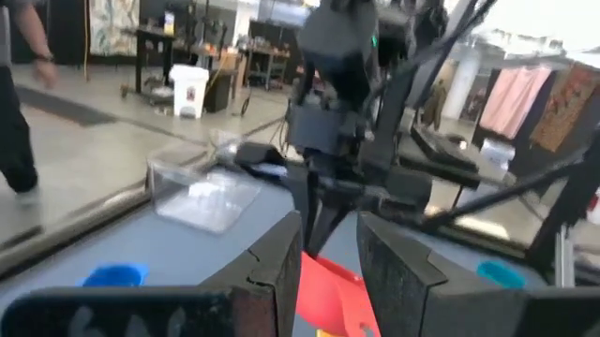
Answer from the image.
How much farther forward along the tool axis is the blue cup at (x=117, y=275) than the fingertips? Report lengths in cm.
Approx. 18.7 centimeters.
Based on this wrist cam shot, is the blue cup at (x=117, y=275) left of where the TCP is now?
Yes.
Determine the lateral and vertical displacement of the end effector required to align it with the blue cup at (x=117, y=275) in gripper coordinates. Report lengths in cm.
22.4 centimeters left, then 17.6 centimeters down.
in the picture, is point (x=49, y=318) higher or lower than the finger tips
Lower.
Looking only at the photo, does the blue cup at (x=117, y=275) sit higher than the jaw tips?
No.
